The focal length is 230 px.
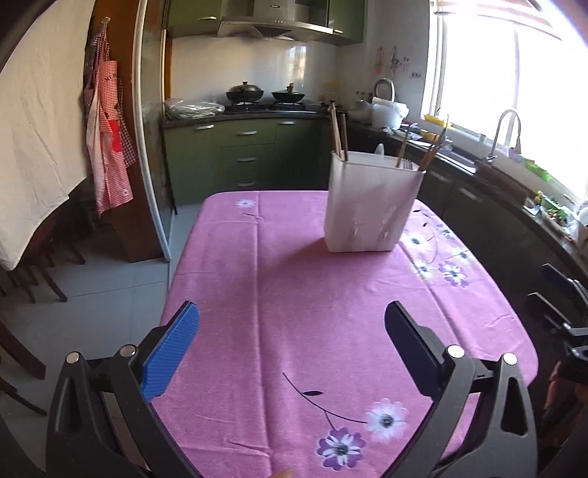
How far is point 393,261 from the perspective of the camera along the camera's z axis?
0.368 m

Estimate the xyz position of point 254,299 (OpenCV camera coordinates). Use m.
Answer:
(-0.049, 0.077, 0.291)

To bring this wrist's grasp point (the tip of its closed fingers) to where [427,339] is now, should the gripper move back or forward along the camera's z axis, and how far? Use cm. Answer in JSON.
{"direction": "back", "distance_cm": 5.9}

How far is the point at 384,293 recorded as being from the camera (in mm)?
310

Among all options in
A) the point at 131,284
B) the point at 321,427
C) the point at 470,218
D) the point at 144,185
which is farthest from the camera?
the point at 131,284

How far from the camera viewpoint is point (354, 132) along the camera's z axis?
4.531 feet

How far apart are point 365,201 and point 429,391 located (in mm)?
289

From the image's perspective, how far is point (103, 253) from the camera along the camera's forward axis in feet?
4.302

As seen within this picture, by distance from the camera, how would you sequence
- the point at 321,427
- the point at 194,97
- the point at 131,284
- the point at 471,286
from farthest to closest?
the point at 194,97
the point at 131,284
the point at 471,286
the point at 321,427

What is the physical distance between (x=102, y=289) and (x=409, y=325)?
1640mm

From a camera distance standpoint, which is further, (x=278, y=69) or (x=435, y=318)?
(x=278, y=69)

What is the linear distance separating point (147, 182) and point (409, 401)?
131.1 centimetres

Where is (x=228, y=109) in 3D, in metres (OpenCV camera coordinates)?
(-0.541, -1.126, 1.641)

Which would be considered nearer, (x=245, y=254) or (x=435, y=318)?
(x=435, y=318)

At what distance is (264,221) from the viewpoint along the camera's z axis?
0.443 metres

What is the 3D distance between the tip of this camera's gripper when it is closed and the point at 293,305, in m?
0.166

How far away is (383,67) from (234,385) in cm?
233.2

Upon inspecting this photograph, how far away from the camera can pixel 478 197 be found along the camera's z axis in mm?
684

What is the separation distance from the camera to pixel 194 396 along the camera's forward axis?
178 millimetres

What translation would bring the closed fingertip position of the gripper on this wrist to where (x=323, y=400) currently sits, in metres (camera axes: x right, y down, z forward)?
(0.033, 0.128, 0.058)

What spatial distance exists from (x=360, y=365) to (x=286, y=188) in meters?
1.932

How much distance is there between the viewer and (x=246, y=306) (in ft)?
0.924

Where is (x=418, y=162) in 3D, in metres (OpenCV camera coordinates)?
(0.641, -0.399, 0.963)

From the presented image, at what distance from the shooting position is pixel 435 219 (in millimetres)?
505

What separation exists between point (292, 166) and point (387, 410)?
1943 mm

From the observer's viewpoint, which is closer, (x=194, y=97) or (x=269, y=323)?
(x=269, y=323)

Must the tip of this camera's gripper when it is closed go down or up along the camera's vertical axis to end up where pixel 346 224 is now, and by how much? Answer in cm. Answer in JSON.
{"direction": "up", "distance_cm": 6.0}
